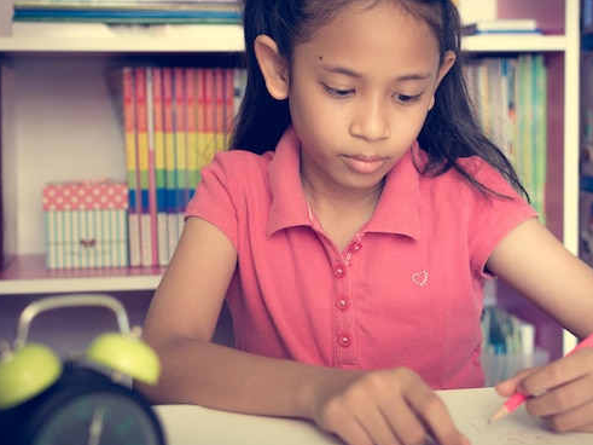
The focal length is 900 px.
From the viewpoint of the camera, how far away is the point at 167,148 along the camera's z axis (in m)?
1.61

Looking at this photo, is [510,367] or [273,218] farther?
[510,367]

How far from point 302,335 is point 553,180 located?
0.70 meters

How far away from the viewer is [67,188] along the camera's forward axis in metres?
1.62

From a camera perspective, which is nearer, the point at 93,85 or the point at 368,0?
the point at 368,0

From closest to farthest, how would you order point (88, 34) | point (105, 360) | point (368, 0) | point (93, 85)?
point (105, 360) → point (368, 0) → point (88, 34) → point (93, 85)

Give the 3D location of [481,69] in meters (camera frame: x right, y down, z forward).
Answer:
(0.34, -0.28, 1.62)

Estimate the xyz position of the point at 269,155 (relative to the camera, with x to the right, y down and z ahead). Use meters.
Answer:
(-0.03, -0.09, 1.16)

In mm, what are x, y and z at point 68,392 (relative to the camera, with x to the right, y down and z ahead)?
(-105, 78, 419)

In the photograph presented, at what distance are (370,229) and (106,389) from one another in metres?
0.65

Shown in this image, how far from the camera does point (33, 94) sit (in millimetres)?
1815

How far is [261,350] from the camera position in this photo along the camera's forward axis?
1115 millimetres

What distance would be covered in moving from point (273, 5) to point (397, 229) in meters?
0.31

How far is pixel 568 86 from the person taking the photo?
152cm

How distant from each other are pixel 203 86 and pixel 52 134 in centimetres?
39

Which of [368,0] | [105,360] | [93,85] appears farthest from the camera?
[93,85]

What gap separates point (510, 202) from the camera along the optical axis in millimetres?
1051

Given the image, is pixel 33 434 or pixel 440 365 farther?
pixel 440 365

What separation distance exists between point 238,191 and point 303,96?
6.5 inches

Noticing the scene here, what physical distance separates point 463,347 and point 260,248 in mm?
279

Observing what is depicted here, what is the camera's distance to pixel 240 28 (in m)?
1.50

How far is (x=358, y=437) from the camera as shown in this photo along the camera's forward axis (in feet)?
1.99

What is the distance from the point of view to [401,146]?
37.4 inches
